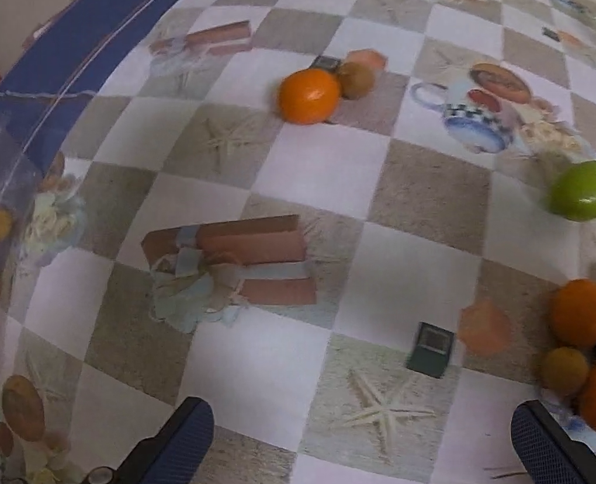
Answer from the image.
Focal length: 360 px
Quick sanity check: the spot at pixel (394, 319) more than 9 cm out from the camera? Yes.
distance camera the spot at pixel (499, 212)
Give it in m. 0.188 m, roughly.
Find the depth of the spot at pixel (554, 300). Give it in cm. Approximately 15.1 cm.
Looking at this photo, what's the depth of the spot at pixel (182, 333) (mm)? Close to 178 mm.
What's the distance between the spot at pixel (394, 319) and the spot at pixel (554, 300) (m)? Close to 0.088 m.
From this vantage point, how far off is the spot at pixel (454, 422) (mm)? It's 147 mm away.
